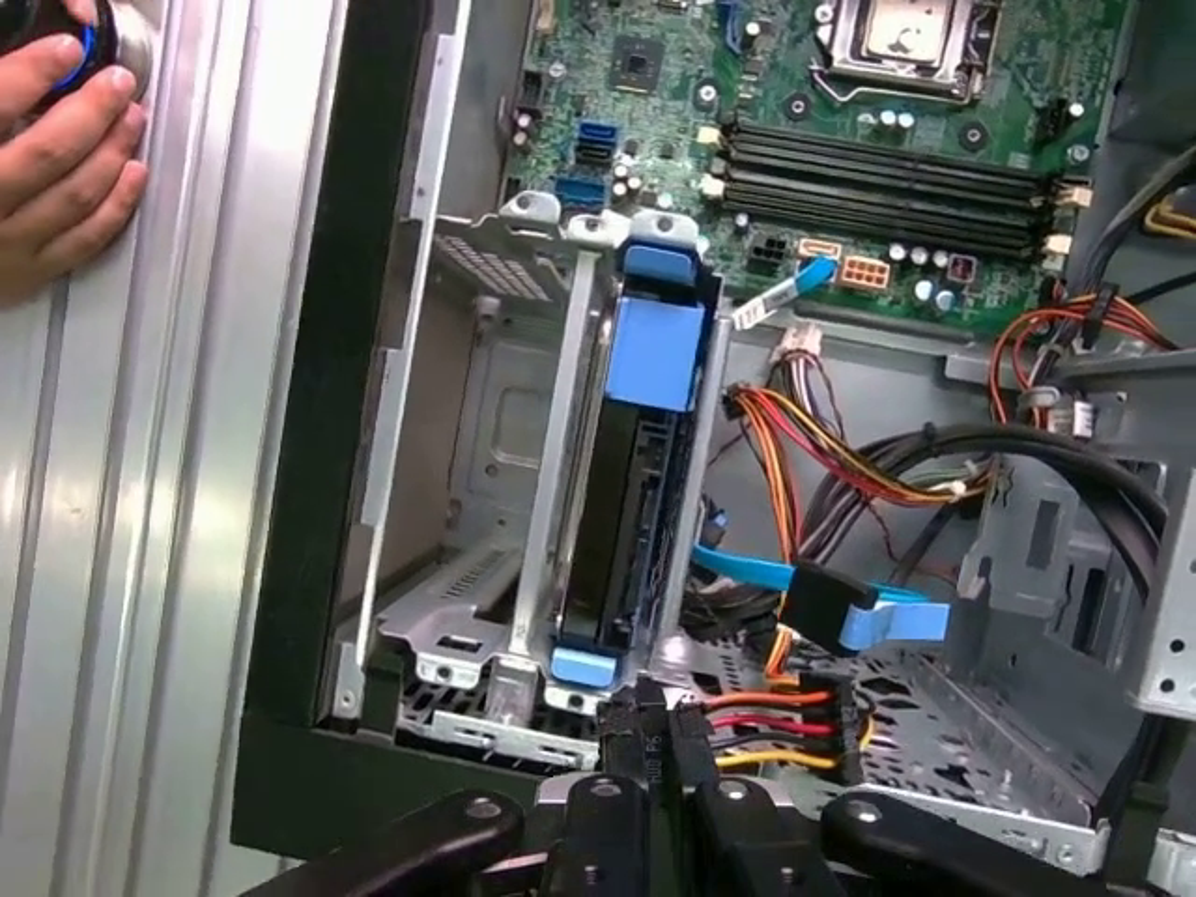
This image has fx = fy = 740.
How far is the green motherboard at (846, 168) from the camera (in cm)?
31.8
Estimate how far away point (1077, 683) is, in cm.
26.1
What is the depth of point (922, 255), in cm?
30.8
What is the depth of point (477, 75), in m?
0.278
